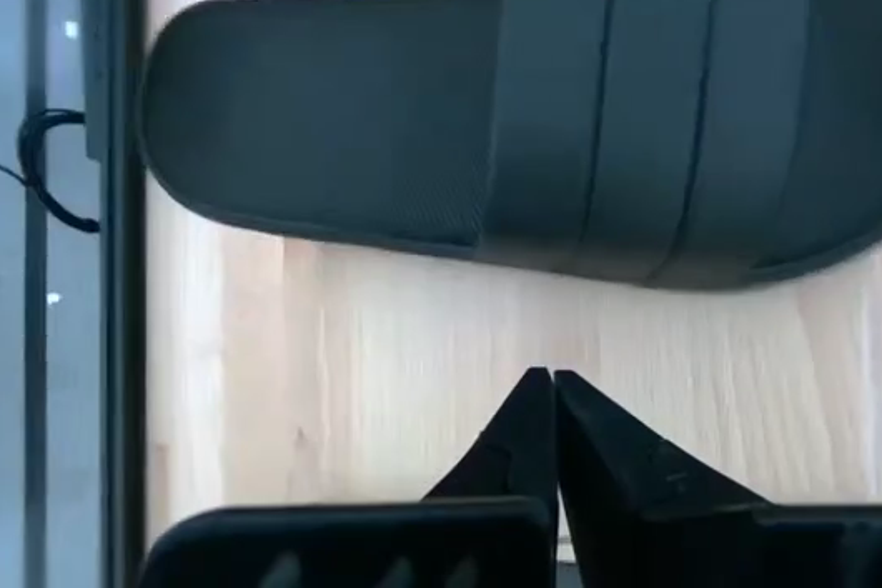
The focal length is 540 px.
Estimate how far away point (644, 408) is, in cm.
32.8
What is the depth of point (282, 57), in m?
0.188
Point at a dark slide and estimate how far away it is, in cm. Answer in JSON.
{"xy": [654, 137], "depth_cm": 13.2}
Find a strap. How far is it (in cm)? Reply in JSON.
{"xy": [551, 44], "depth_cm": 12.7}
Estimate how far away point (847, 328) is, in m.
0.307
